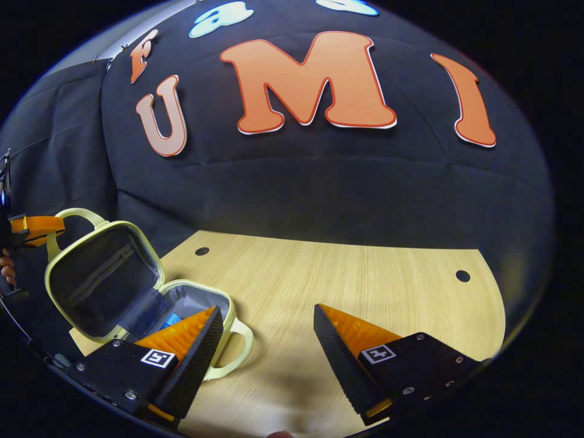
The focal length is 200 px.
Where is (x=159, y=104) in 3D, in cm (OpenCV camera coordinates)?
(-43.2, -46.0, 44.4)

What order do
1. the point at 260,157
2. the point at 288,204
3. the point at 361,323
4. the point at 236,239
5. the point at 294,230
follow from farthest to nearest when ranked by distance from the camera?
the point at 236,239 → the point at 294,230 → the point at 288,204 → the point at 260,157 → the point at 361,323

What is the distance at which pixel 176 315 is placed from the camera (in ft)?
1.165

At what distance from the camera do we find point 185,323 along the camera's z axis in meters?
0.102

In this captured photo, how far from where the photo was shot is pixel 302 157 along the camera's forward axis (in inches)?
18.20

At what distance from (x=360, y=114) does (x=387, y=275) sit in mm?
447

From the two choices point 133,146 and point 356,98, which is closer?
point 356,98

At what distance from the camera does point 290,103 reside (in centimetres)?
38.1

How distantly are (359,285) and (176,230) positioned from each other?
0.811m

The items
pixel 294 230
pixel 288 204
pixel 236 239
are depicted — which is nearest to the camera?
pixel 288 204

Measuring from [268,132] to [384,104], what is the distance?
0.961 feet

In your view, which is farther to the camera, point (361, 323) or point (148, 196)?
point (148, 196)

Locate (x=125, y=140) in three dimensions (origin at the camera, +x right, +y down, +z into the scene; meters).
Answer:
(-0.725, -0.418, 0.567)

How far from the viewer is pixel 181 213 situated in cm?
73.7

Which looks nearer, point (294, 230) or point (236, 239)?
point (294, 230)

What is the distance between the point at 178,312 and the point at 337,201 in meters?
0.523

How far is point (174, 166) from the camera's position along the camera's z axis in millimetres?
587

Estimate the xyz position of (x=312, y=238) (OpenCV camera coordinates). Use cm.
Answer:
(6.8, 6.9, 62.2)

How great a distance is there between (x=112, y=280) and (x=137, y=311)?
9.5cm

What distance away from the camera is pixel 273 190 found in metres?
0.550

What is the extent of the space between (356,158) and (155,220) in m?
0.921

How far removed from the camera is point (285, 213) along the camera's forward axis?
58.9 cm

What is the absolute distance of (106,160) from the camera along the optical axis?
2.016ft
